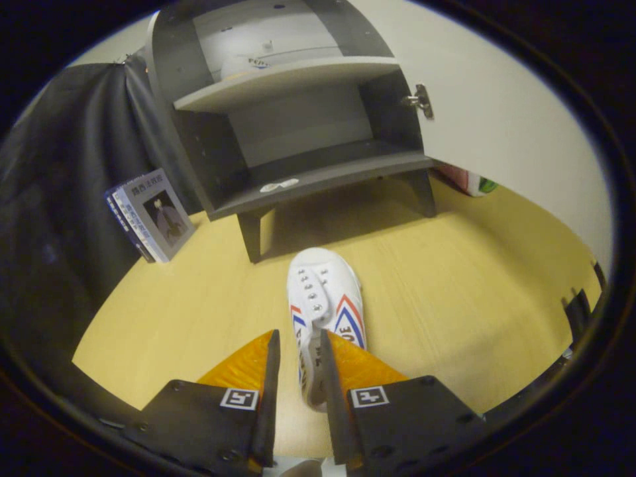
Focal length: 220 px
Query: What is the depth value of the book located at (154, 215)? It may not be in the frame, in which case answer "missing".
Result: About 434 millimeters.
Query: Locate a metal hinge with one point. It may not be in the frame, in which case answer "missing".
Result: (419, 101)
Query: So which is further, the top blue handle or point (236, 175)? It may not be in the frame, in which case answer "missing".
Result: missing
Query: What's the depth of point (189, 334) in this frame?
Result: About 252 millimeters.
